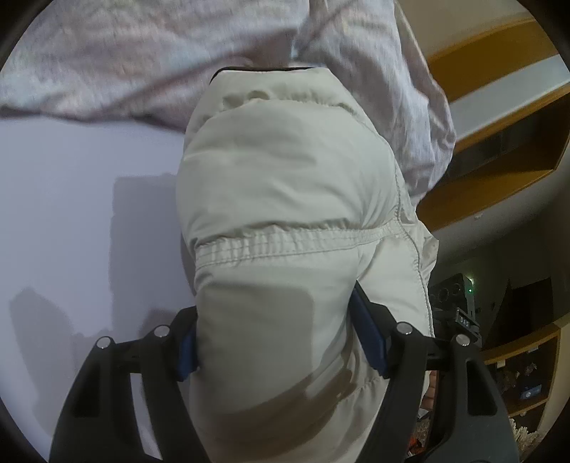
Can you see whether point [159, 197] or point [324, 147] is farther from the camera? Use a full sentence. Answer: Of point [159, 197] and point [324, 147], the more distant from the viewpoint is point [159, 197].
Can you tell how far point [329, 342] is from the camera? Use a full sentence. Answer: The distance from the camera to point [329, 342] is 0.095m.
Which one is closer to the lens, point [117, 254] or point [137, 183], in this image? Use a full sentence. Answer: Comparing point [117, 254] with point [137, 183], the nearer to the camera is point [117, 254].
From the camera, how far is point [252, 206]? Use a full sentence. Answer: The distance between the camera and point [252, 206] comes out to 0.094m.
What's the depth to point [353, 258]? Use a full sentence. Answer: Point [353, 258] has a depth from the camera of 0.110m.
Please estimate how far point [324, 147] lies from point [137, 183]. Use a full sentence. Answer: distance from point [324, 147] to point [137, 183] is roughly 0.179m
